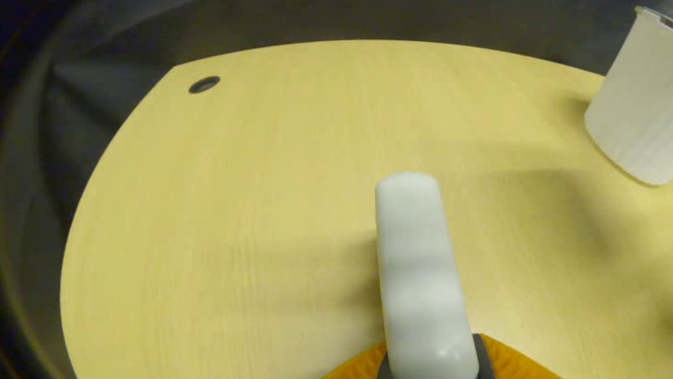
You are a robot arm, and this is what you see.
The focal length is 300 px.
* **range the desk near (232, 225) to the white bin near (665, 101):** 47.8 cm
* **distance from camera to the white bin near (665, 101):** 15.1 cm
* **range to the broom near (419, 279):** 11.6 cm
